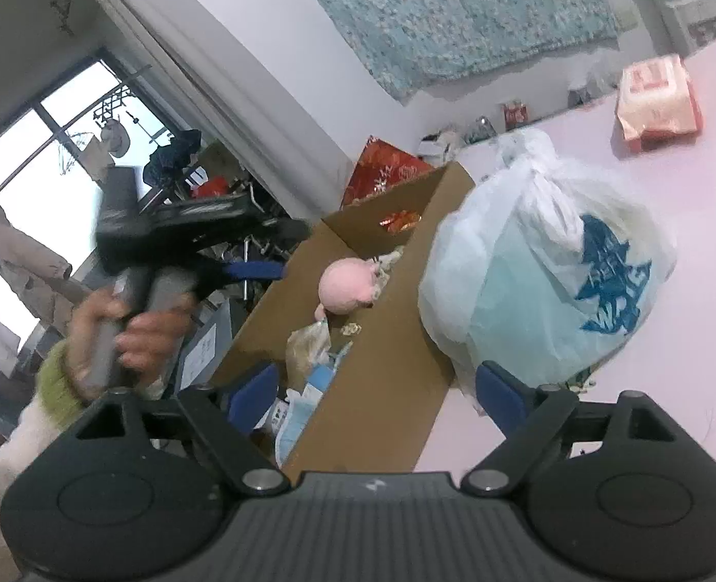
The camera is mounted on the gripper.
Q: Kindly provide the distance between the spot at pixel [334, 70] and the spot at pixel [553, 443].
[a] 2.06 metres
[b] 3.80 metres
A: [a]
Q: Kindly provide the distance between the spot at pixel [148, 117] and the spot at pixel [560, 63].
[a] 1.59 metres
[b] 6.43 metres
[c] 3.20 metres
[d] 0.79 metres
A: [c]
Q: Kindly provide the distance between the spot at pixel [486, 488] and the spot at pixel [659, 242].
[a] 0.13 metres
[b] 0.41 metres
[c] 0.28 metres
[d] 0.19 metres
A: [c]
Q: closer one? the spot at pixel [560, 63] / the spot at pixel [148, 117]
[a] the spot at pixel [560, 63]
[b] the spot at pixel [148, 117]
A: [a]
Q: Estimate the camera's range to the spot at pixel [697, 292].
[a] 0.38 metres
[b] 0.11 metres
[c] 0.21 metres
A: [c]
Q: Say the depth of the spot at pixel [659, 242].
[a] 0.11 metres
[b] 0.22 metres
A: [b]
